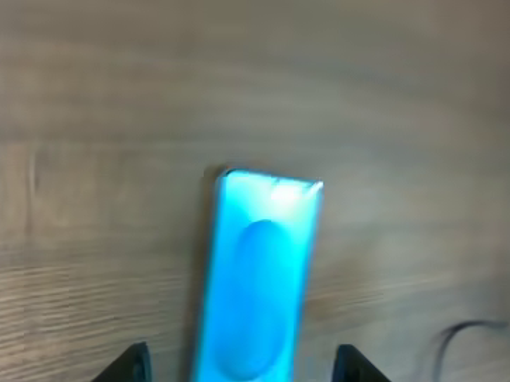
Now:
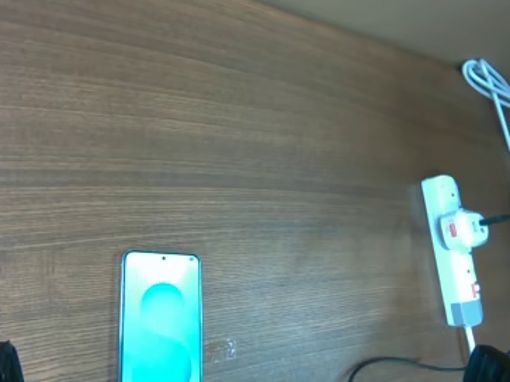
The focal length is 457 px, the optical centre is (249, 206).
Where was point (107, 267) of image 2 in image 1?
[189, 188]
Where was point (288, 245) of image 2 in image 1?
[412, 177]
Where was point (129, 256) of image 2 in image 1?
[229, 178]
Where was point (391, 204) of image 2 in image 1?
out of view
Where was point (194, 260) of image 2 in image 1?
[311, 191]
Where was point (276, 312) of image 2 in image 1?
[383, 264]
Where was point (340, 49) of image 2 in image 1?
out of view
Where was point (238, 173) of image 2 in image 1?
[374, 67]
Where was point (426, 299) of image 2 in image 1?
out of view
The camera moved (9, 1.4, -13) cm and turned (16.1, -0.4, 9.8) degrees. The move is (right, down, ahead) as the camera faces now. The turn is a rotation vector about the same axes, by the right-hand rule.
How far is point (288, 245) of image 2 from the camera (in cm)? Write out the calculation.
Same point in image 1: (412, 177)
Lens distortion: small
Without the rotation = (412, 177) rotated by (-16.1, 0.4, -9.8) degrees = (421, 278)
Shift in x = 421 - 288 = 133 px
Pixels from centre = 421 - 249 = 172 px
Depth = (focal length * move right - pixels from centre * move ahead) / shift = (457 * 9 - 172 * (-13)) / 133 = (4113 - (-2236)) / 133 = 6349 / 133 = 47.7 cm
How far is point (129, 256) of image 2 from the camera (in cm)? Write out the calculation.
Same point in image 1: (229, 178)
Lens distortion: small
Without the rotation = (229, 178) rotated by (-16.1, 0.4, -9.8) degrees = (238, 311)
Shift in x = 238 - 129 = 109 px
Pixels from centre = 238 - 249 = -11 px
Depth = (focal length * move right - pixels from centre * move ahead) / shift = (457 * 9 - (-11) * (-13)) / 109 = (4113 - 143) / 109 = 3970 / 109 = 36.4 cm
